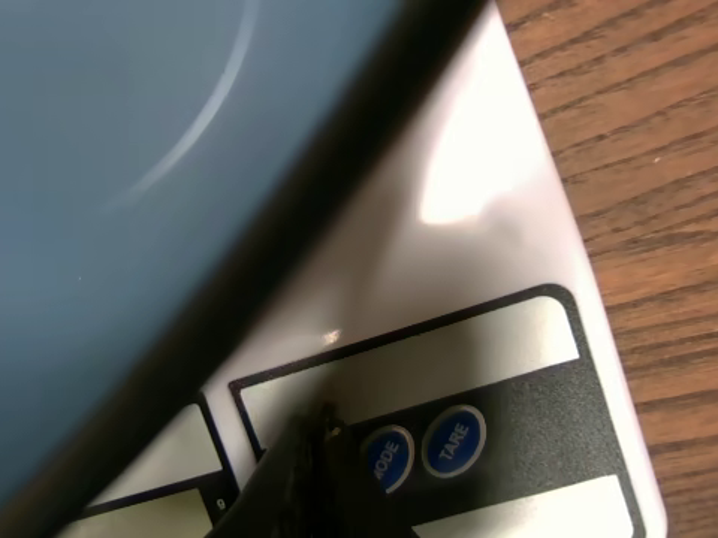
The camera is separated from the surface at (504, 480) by 9.6 cm.
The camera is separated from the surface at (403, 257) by 9.5 cm.
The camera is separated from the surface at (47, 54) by 11.2 cm.
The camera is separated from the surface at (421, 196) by 9.5 cm.
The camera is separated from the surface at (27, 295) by 11.0 cm.
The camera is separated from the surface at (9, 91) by 11.2 cm.
